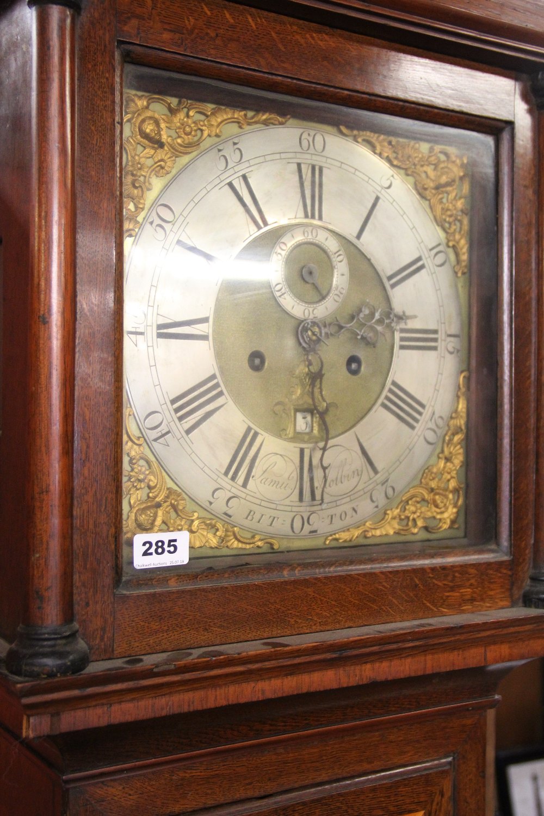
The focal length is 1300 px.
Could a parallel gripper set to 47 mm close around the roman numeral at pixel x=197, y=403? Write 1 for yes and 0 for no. 1
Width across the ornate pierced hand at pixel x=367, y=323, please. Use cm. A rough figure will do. Roughly 3 cm
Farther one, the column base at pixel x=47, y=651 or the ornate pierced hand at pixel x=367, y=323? The ornate pierced hand
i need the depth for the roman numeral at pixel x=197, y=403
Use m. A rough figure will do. Roughly 0.89 m
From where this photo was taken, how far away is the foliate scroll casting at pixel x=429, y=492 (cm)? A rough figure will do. Roughly 98 cm
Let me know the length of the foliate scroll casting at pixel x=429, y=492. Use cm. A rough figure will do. Roughly 16 cm
